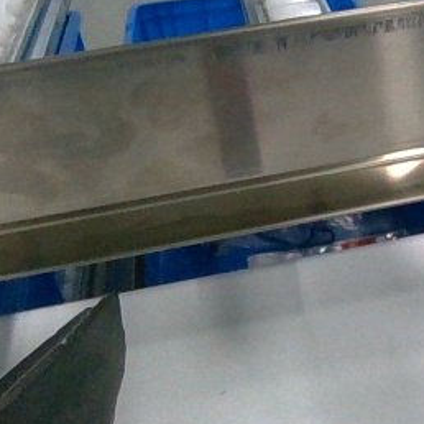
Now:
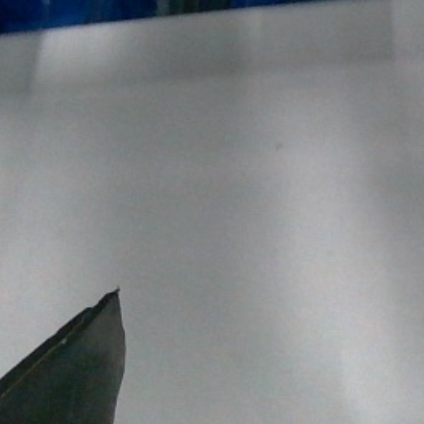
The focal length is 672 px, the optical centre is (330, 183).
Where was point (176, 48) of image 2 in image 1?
[129, 318]
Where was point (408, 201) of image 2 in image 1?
[329, 422]
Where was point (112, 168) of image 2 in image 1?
out of view
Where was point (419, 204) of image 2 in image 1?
out of view
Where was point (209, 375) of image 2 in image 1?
out of view
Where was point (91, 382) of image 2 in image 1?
on the gripper
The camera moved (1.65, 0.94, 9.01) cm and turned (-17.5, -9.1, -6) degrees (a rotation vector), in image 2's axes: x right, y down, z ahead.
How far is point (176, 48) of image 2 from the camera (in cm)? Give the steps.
Same point in image 1: (129, 318)
Lens distortion: small
Without the rotation = (129, 318) rotated by (17.5, 9.1, 6) degrees = (241, 94)
Shift in x = 241 - 176 = 65 px
Pixels from centre = 241 - 330 = -89 px
Depth = (focal length · move right - pixels from centre · move ahead) / shift = (672 · 1.65 - (-89) · 9.01) / 65 = (1108.8 - (-801.89)) / 65 = 1910.69 / 65 = 29.4 cm
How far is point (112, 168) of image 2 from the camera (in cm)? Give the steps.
Same point in image 1: out of view, so can't triangulate
Estimated depth ≈ 27.3 cm
